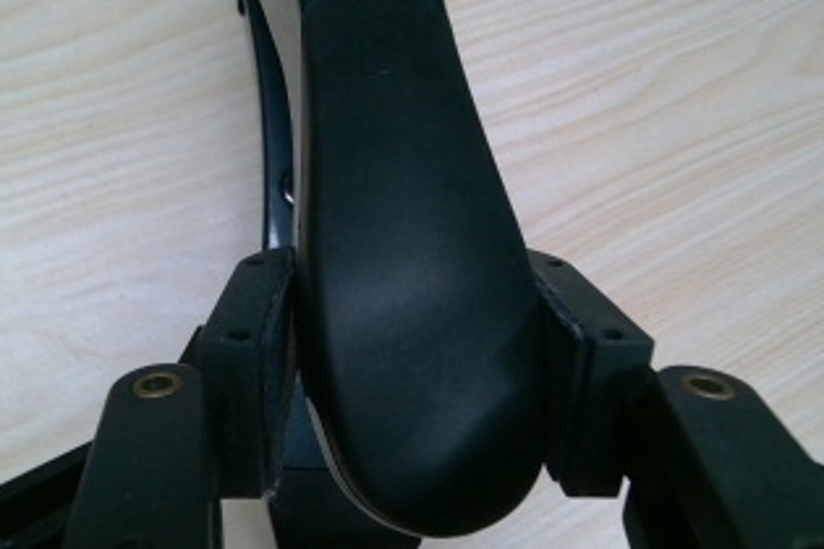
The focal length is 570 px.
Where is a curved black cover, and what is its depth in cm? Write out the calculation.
Location: (417, 315)
Opposite edges: (300, 267), (524, 248)
Apparent size = √((524 − 300)² + (267 − 248)²) = 225 px
Real size ≈ 3.8 cm
Depth = focal length × real size ÷ apparent size = 570 × 3.8 ÷ 225 = 9.6 cm
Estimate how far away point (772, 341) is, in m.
0.200
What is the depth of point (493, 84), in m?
0.221
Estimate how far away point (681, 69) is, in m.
0.240
